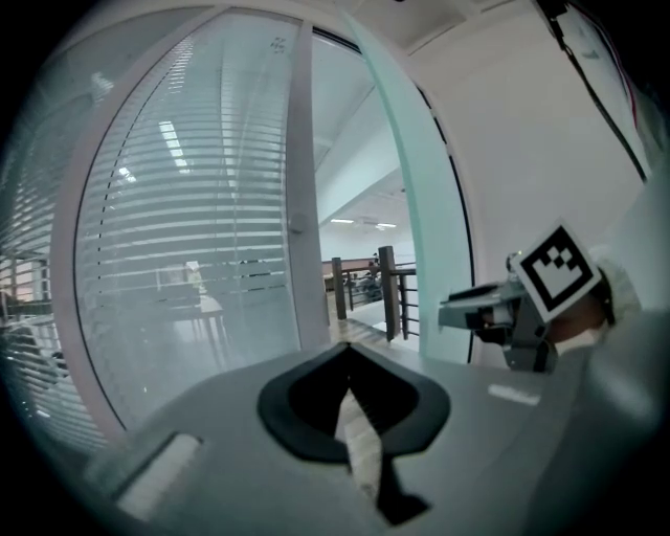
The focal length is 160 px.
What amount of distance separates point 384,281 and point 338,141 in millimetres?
2559

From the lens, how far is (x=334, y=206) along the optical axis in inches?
109.59

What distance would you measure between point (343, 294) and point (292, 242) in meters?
2.765

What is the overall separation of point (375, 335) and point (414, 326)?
1.917 ft

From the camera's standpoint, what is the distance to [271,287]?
0.213 m

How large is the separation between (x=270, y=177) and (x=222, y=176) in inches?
2.88

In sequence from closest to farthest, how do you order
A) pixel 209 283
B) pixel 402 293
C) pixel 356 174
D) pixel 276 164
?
pixel 209 283 < pixel 276 164 < pixel 402 293 < pixel 356 174

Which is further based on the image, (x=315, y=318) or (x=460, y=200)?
(x=460, y=200)

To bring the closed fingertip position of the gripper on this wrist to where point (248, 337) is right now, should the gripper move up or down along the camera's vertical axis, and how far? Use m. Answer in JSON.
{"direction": "down", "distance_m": 0.047}

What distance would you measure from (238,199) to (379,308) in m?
3.169

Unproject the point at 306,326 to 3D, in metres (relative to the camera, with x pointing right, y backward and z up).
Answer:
(-0.053, -0.232, -0.094)

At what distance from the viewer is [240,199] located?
194 millimetres

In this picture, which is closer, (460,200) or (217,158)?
(217,158)

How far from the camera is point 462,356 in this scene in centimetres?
60.9

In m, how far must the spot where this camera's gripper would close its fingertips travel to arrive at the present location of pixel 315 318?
0.141

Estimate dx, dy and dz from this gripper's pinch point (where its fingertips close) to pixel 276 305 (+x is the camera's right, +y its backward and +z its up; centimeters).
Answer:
(-9.9, -10.4, -0.4)

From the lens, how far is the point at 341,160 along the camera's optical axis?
241.9 centimetres

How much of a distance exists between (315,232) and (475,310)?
24.2cm

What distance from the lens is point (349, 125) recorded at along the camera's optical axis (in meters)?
2.095

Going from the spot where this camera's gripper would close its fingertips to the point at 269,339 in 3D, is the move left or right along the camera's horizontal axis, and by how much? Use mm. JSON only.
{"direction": "left", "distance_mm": 110}

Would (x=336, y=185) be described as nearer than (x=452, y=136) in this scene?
No

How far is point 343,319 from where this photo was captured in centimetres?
284.0

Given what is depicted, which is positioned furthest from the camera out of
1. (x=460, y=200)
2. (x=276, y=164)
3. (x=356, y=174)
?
(x=356, y=174)

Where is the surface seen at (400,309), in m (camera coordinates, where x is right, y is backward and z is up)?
(0.710, -1.755, -0.517)

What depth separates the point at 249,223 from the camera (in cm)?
20.1

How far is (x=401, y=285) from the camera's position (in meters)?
1.687

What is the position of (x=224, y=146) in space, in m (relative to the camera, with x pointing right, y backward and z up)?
(-0.182, -0.178, 0.189)
